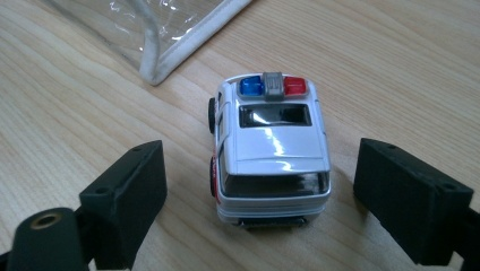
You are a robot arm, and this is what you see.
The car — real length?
about 54 mm
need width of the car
about 36 mm
